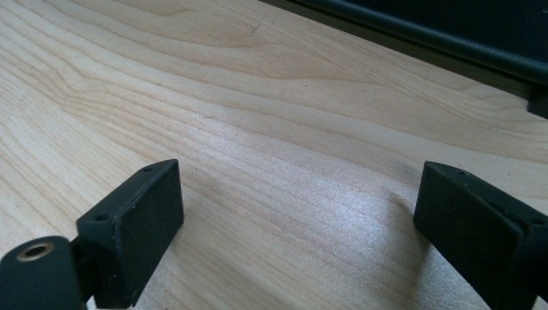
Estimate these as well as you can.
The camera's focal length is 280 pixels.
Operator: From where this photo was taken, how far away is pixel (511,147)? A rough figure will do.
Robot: 8 centimeters.
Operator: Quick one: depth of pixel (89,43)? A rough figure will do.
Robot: 10 centimeters.
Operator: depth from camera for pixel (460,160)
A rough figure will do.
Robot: 8 centimeters.
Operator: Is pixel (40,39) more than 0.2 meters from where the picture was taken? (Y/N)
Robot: N.
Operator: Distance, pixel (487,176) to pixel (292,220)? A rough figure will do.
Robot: 6 centimeters.
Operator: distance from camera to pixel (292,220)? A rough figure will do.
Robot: 7 centimeters.
